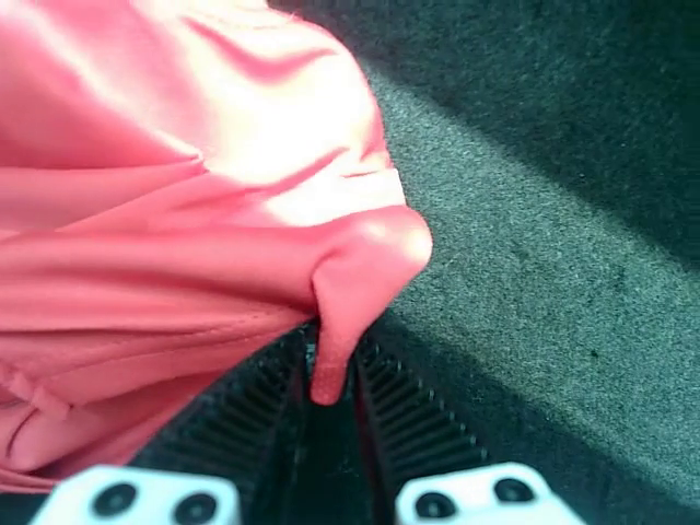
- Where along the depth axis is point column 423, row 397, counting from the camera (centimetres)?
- 10 centimetres
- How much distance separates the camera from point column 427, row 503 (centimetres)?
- 8 centimetres
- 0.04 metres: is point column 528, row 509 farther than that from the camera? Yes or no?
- Yes
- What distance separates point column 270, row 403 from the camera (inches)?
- 4 inches
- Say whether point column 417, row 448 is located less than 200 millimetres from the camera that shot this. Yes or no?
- Yes
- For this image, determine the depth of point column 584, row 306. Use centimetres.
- 22 centimetres
